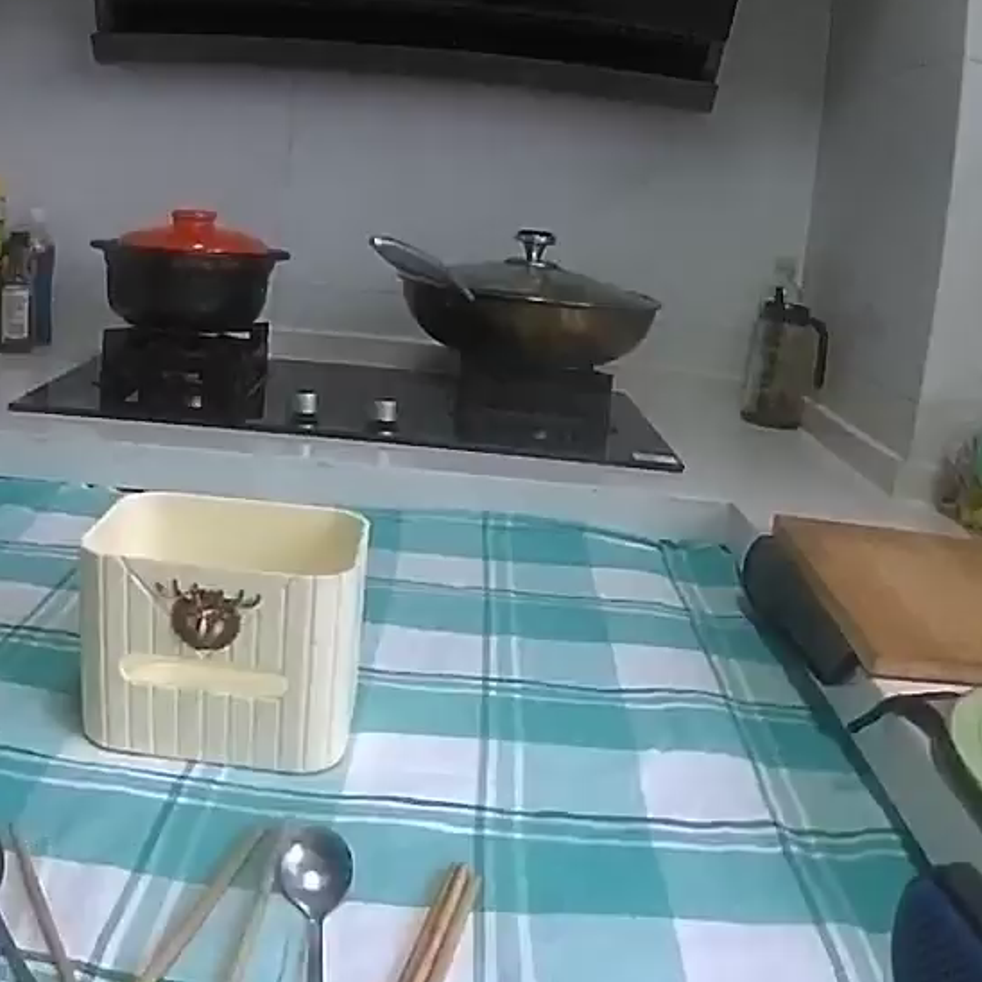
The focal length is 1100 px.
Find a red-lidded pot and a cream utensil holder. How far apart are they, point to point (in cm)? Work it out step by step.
Red-lidded pot: at (189, 273), depth: about 125.1 cm
Cream utensil holder: at (219, 604), depth: about 59.5 cm
Offset in the image plane: about 38.9 cm
Depth offset = 125.1 - 59.5 = 65.6 cm
Distance = sqrt(offset in the image plane^2 + depth offset^2) = sqrt(38.9^2 + 65.6^2) = 76.3 cm
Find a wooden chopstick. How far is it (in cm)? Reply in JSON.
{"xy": [258, 839], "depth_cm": 55.8}
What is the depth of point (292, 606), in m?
0.595
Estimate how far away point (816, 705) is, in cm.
77.8
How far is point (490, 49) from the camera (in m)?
1.390
